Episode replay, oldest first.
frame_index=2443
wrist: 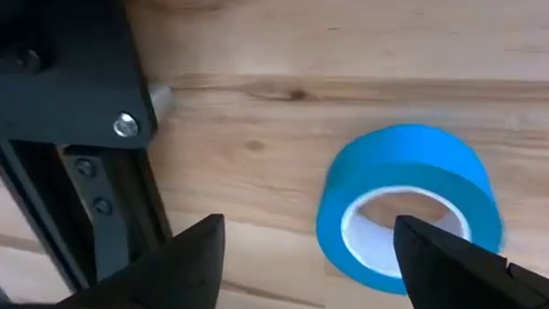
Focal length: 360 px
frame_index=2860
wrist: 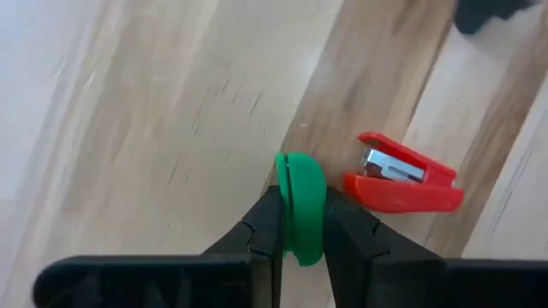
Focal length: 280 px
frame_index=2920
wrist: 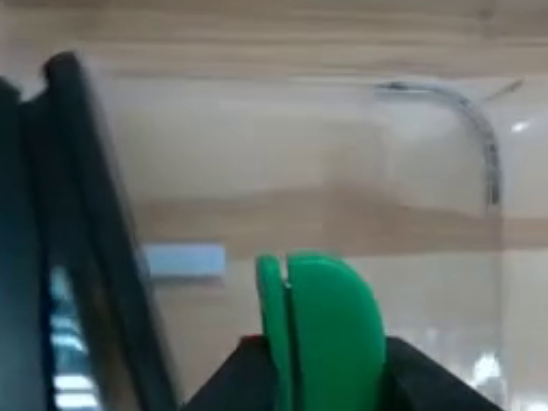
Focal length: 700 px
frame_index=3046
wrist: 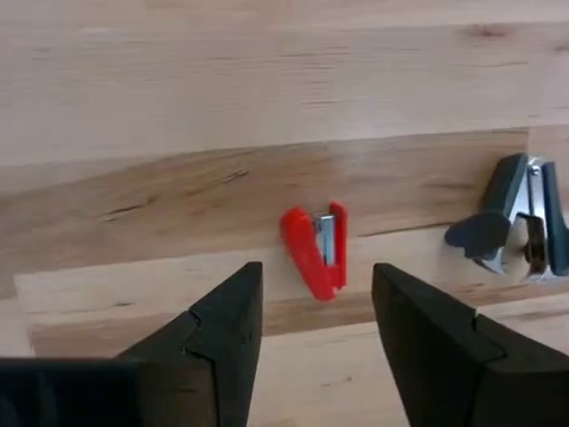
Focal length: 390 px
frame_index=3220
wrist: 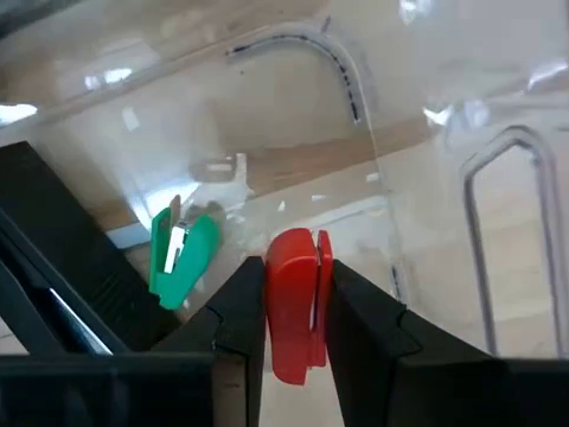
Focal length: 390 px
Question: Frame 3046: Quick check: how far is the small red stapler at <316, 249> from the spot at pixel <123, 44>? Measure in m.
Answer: approx. 0.11 m

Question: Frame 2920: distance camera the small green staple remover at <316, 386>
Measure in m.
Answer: approx. 0.09 m

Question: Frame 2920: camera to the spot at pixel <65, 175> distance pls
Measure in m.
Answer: approx. 0.18 m

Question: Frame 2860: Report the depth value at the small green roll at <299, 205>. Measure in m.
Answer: approx. 0.09 m

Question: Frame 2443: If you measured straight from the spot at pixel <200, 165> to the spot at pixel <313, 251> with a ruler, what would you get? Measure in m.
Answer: approx. 0.07 m

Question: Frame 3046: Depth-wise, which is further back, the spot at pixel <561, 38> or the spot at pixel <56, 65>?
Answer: the spot at pixel <561, 38>

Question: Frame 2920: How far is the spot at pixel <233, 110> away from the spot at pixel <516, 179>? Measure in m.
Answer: approx. 0.10 m

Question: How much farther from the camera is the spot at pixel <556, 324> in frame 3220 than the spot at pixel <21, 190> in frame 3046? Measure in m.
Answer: 0.02 m

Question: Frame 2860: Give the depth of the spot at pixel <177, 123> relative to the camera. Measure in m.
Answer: approx. 0.11 m

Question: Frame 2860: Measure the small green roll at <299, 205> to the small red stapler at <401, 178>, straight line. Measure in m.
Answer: approx. 0.04 m

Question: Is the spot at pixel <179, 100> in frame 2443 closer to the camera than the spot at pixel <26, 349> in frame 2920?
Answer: yep

